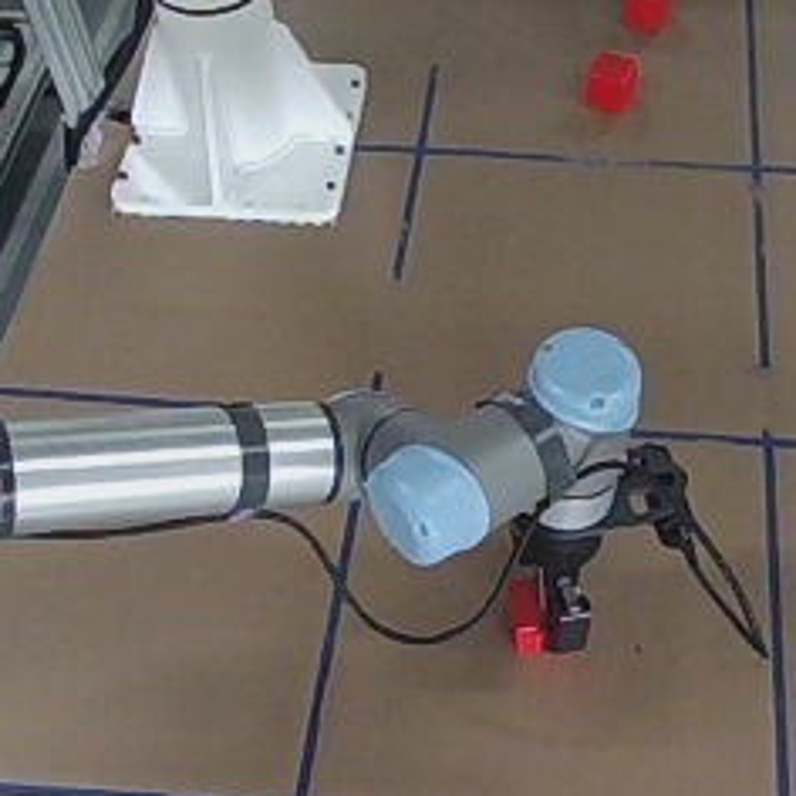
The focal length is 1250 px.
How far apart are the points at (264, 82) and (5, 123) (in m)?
1.482
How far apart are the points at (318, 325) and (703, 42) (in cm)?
65.9
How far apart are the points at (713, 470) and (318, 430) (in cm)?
47.8
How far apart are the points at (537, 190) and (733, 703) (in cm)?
66.1
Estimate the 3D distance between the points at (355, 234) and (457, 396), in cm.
26.1
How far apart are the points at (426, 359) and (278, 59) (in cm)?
38.2
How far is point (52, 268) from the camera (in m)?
1.359
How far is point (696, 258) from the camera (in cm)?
138.5
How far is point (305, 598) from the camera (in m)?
1.139
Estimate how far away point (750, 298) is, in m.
1.349
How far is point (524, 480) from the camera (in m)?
0.811
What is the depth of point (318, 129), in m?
1.461
